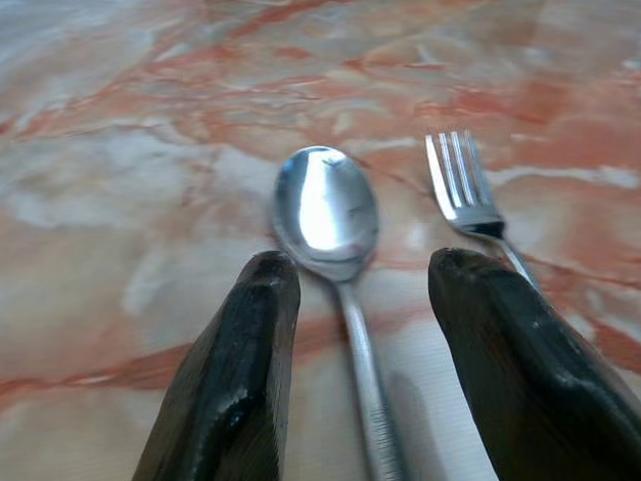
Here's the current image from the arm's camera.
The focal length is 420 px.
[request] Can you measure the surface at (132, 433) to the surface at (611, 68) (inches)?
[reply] 13.3 inches
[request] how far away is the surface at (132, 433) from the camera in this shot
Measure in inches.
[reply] 4.5 inches
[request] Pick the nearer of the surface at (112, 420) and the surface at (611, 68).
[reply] The surface at (112, 420)
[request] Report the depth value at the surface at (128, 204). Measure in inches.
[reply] 7.0 inches
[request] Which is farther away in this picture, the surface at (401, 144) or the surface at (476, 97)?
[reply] The surface at (476, 97)
